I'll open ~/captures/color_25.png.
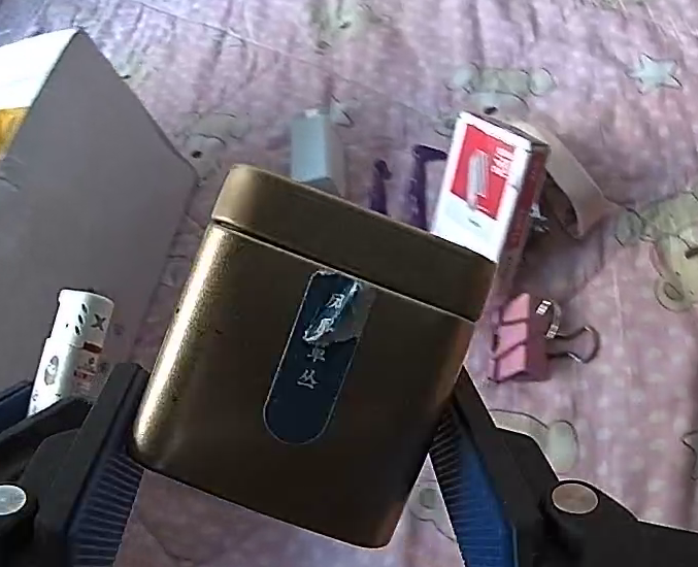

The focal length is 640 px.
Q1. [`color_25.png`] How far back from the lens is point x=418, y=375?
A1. 9.8 cm

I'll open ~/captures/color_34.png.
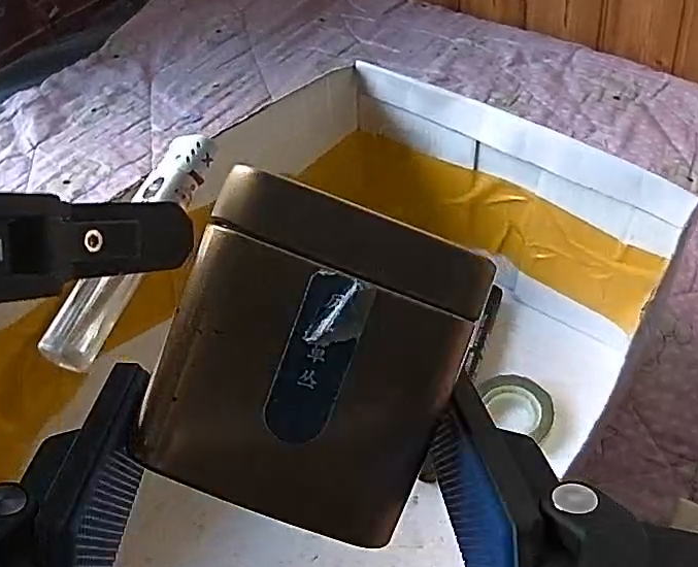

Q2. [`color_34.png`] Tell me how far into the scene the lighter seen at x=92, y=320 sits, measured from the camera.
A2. 17.6 cm

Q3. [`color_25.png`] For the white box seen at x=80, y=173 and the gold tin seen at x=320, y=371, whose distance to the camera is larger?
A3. the white box

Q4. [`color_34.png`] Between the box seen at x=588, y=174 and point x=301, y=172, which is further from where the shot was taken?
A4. point x=301, y=172

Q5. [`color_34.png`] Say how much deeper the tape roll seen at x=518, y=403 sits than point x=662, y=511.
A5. 4.6 cm

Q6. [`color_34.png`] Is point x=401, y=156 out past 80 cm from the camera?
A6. no

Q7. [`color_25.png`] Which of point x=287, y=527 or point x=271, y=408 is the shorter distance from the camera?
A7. point x=271, y=408

